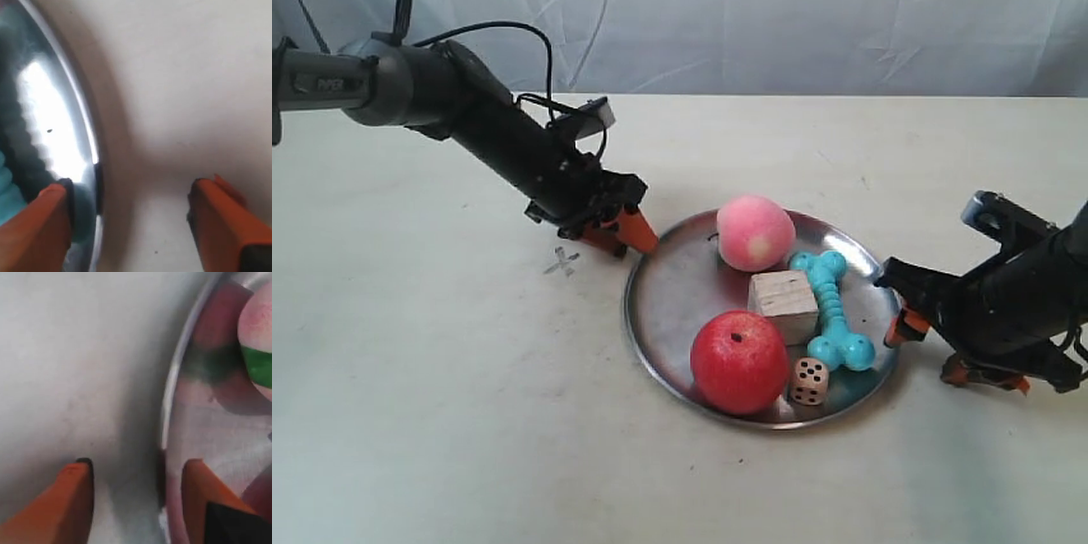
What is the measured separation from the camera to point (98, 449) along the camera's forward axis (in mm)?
127

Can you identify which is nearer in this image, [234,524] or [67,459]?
[234,524]

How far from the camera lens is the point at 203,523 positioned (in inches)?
3.61

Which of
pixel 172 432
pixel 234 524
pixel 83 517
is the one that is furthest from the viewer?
pixel 172 432

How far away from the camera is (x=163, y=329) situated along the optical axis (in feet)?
0.466

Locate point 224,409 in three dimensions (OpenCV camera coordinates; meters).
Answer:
(0.040, 0.001, 0.145)

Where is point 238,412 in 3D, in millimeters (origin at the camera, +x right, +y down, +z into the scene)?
(48, 2, 149)

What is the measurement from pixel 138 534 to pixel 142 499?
1.4 centimetres

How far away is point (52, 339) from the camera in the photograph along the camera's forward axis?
0.381 ft

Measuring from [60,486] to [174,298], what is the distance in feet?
0.323

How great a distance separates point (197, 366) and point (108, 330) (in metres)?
0.041

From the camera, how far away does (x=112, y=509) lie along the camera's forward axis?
131mm

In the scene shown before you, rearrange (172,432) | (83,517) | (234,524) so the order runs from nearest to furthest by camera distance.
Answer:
(234,524), (83,517), (172,432)

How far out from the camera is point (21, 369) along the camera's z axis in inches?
4.33

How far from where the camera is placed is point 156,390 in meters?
0.140

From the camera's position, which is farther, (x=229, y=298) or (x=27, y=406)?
(x=229, y=298)

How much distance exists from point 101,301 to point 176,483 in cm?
8.1

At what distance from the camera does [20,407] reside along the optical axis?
0.110 metres

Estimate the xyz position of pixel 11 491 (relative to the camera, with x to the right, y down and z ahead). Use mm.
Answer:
(-42, 28, 109)

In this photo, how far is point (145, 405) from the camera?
0.138 metres

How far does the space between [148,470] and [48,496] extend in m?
0.059

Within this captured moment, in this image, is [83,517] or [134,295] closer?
[83,517]
